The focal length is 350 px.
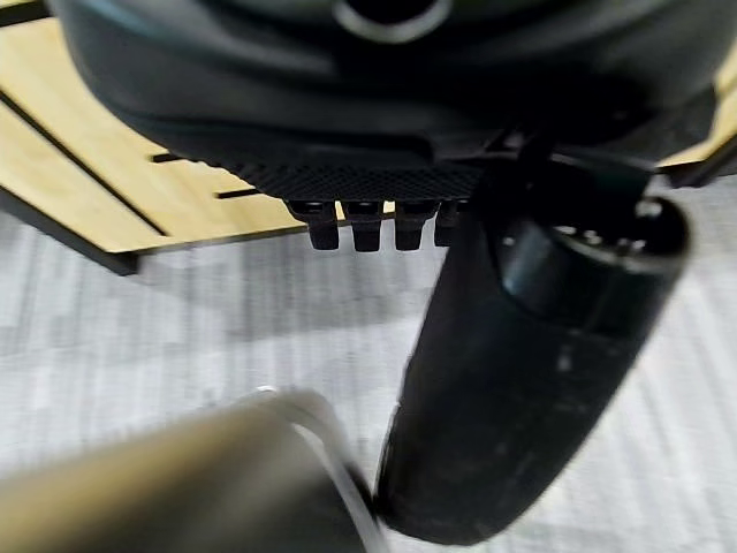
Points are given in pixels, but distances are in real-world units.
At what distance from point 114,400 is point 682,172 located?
1155 millimetres

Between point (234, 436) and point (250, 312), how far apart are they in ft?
2.076

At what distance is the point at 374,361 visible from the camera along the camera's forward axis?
0.629 metres

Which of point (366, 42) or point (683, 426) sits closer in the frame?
point (366, 42)

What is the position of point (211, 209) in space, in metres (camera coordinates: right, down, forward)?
(-0.276, -0.126, 0.559)

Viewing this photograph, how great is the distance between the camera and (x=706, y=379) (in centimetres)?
59.3

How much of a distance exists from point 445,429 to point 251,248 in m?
0.717

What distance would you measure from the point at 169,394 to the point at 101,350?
0.550 feet

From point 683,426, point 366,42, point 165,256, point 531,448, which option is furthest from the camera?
point 165,256

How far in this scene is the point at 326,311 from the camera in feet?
2.181

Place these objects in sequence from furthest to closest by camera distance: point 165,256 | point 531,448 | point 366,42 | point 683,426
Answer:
point 165,256 > point 683,426 > point 531,448 > point 366,42

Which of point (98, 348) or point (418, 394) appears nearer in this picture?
point (418, 394)

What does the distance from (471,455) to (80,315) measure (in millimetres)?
870

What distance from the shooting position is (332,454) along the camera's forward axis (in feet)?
0.312

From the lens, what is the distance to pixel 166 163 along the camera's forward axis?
0.455 meters

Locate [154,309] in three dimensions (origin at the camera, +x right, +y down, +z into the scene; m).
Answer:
(-0.448, 0.041, 0.685)

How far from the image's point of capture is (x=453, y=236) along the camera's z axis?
64 mm

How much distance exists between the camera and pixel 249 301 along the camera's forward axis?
0.680m

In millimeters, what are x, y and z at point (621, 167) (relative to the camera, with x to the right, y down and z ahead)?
(35, -18, 52)

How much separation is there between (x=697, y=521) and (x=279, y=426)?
0.738 metres

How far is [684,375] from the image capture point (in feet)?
1.959

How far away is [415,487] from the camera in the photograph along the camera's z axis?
8.0 cm

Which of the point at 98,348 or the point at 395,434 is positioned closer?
the point at 395,434
